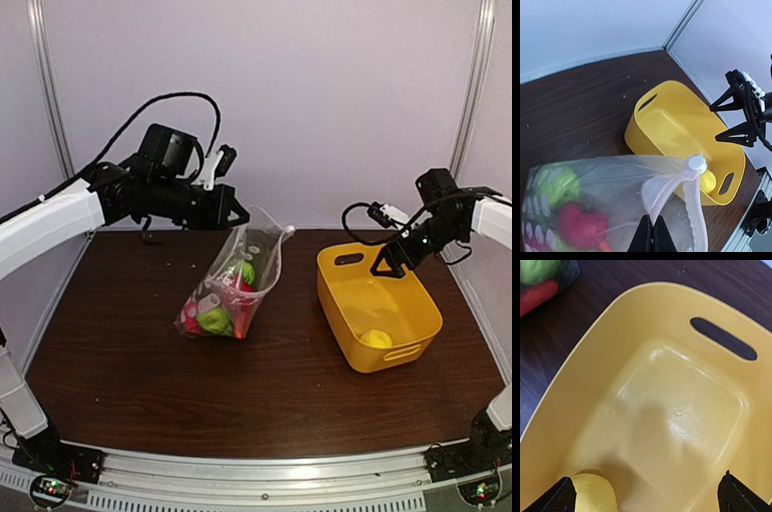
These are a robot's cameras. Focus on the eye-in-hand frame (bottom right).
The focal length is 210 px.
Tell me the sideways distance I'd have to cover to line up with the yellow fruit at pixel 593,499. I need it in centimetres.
left: 5.6
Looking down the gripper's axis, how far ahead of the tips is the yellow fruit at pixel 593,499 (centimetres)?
6.1
